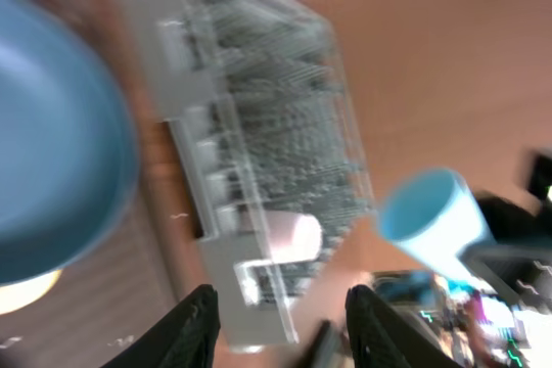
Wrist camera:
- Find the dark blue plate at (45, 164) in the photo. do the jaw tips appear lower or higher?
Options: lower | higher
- lower
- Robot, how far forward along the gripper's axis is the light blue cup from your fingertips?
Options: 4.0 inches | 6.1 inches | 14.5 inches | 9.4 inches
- 6.1 inches
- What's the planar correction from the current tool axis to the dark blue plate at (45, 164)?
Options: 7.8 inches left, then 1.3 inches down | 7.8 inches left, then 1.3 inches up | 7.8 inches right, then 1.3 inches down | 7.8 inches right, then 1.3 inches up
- 7.8 inches left, then 1.3 inches down
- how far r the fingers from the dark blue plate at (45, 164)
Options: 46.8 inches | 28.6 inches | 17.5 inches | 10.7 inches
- 10.7 inches
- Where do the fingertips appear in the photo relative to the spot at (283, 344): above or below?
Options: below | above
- above
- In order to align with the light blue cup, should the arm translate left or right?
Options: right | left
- right
